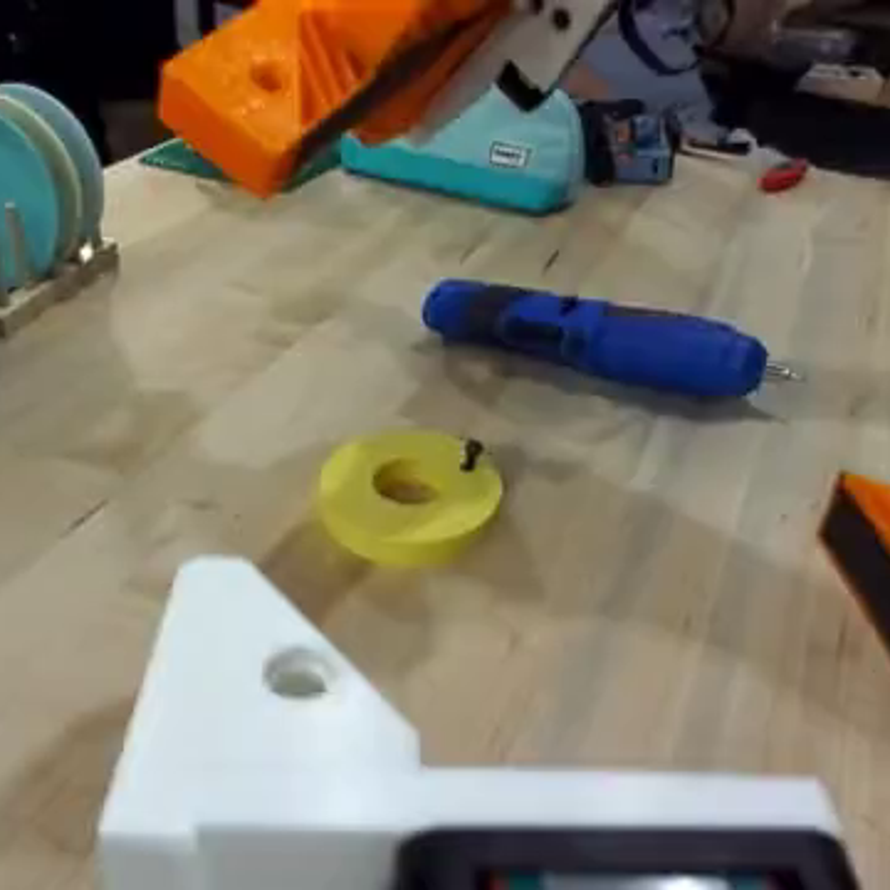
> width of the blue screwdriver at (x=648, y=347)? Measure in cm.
4.2 centimeters
